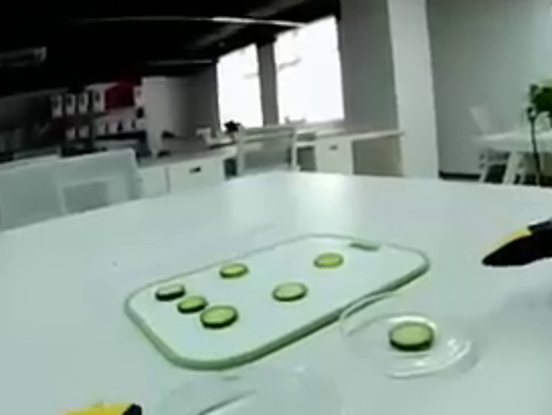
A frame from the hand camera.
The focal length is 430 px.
Please report the distance between the lens and pixel 421,345.

28 cm

How far does pixel 215,365 lie from the point of view of this shot?

29 cm

What's the camera's distance to pixel 146,391?

27 cm

does pixel 546,35 sit further than 800 cm away from the lens
Reply YES or NO.

NO

How far from the camera would you say pixel 65,106 is?

536 cm

What's farther from the viewpoint: pixel 486,411 or pixel 11,122?

pixel 11,122

How far would I have to move to get from pixel 146,391 to pixel 11,122 in a straight line?

604 cm

